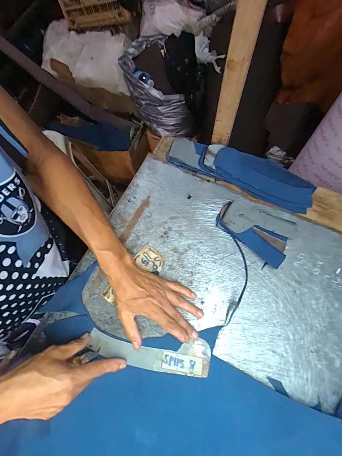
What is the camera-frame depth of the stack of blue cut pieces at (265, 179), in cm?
45.5
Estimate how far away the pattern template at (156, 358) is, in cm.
36.0
